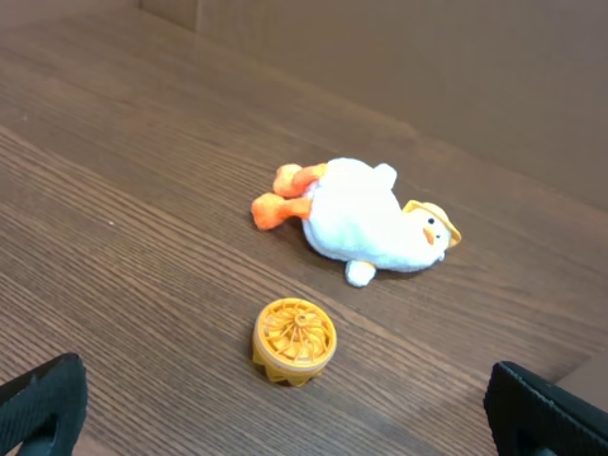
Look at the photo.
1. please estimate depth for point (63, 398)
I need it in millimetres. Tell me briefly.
Roughly 84 mm.
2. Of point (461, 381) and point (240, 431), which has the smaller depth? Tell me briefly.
The closer one is point (240, 431).
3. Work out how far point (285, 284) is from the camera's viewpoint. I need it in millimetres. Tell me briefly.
It's about 311 mm away.
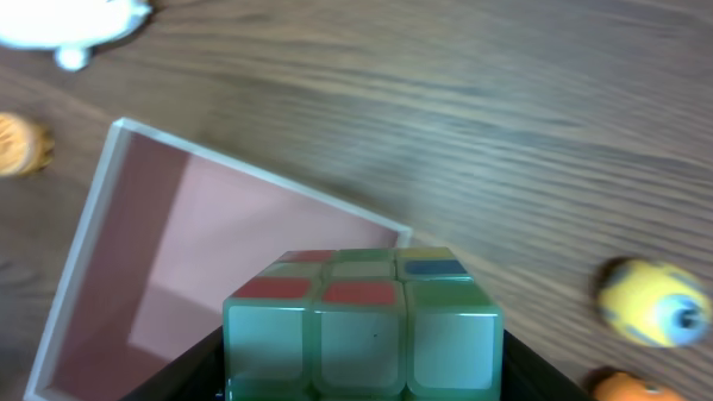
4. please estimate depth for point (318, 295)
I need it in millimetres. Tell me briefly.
Roughly 81 mm.
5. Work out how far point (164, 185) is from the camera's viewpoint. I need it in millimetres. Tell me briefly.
It's about 316 mm away.
